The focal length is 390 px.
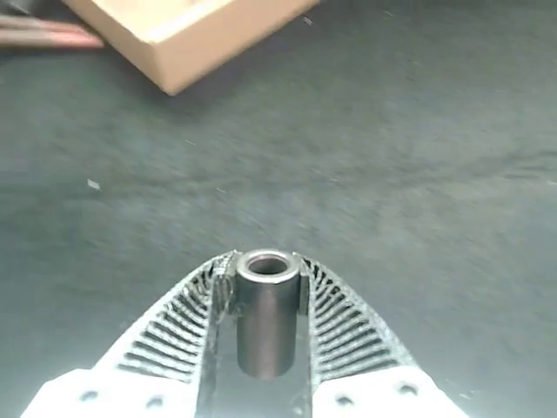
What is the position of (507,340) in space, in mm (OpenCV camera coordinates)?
(107, 63, 182)

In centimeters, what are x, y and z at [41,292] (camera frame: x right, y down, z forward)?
(-11.5, 4.4, 19.6)

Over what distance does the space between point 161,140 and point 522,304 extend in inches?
8.35

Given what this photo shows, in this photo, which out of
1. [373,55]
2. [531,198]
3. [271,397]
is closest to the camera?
[271,397]

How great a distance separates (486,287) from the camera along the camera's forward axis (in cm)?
19.4

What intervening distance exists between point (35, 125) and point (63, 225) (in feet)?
0.254

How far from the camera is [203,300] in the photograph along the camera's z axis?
10.7cm

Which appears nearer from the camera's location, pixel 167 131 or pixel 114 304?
pixel 114 304

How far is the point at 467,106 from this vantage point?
252mm

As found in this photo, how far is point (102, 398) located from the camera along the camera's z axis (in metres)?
0.073

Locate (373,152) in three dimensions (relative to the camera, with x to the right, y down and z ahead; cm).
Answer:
(5.9, -3.0, 23.5)

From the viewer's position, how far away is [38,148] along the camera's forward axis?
239mm

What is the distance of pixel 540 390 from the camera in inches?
6.76

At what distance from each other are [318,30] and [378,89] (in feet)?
0.224

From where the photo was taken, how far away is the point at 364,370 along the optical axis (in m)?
0.085

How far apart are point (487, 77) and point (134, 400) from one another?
0.922 feet

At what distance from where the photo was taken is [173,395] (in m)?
0.075

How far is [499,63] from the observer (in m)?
0.271

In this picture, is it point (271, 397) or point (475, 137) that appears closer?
point (271, 397)

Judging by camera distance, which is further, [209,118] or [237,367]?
[209,118]

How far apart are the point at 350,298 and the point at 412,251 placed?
0.110 m

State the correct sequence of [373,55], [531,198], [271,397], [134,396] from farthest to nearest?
1. [373,55]
2. [531,198]
3. [271,397]
4. [134,396]

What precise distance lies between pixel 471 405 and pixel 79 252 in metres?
0.199
